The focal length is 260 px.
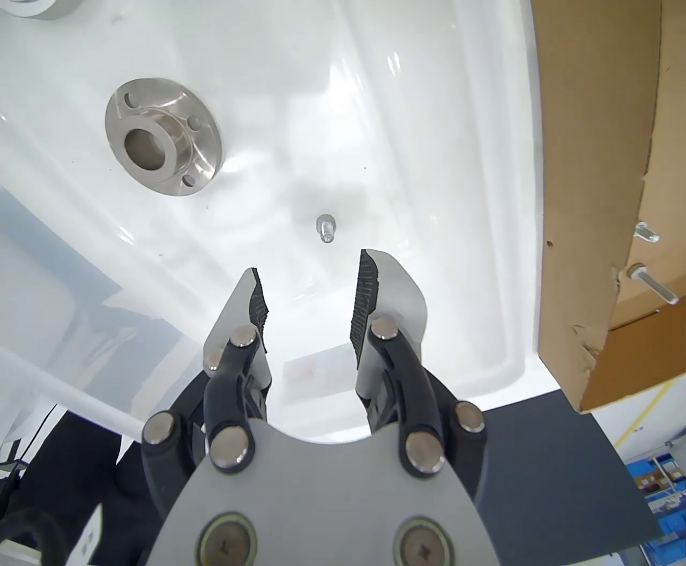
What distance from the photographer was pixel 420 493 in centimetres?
5.0

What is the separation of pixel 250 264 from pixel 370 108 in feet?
0.412

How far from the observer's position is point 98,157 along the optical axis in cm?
13.9

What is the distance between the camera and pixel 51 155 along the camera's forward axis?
0.136 metres

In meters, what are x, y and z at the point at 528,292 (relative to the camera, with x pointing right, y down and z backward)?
(0.171, 0.016, -0.211)

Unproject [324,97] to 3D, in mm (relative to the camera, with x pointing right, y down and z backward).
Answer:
(-2, -87, -125)

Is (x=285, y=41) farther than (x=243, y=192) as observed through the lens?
No

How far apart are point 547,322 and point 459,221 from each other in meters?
0.145

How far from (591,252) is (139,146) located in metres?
0.239

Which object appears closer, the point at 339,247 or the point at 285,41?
the point at 285,41

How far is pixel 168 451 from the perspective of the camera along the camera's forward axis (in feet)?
0.202

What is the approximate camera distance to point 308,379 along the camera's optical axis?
0.169m

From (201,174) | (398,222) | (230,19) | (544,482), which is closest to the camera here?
(230,19)

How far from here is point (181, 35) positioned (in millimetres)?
108

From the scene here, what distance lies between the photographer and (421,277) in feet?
0.652

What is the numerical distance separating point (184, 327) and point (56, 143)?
6.01 inches

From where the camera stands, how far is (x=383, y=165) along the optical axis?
0.477 ft
